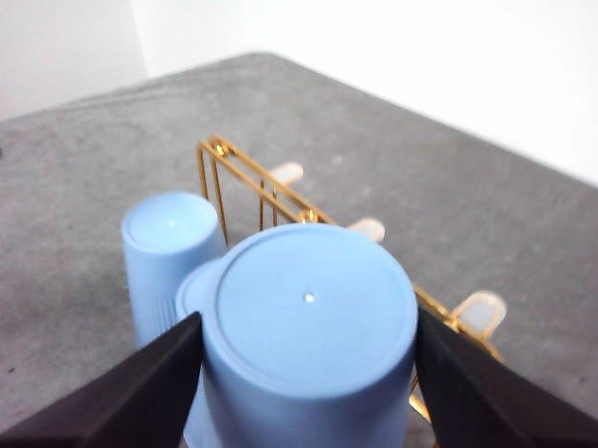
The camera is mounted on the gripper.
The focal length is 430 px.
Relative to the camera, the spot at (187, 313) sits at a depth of 21.4 centimeters.
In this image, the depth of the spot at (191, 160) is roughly 60.0 centimeters.
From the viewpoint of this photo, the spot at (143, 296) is 27.2 centimeters away.
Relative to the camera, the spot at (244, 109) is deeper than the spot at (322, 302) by 61.6 centimeters.
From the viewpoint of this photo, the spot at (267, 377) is 9.3 centimeters away.
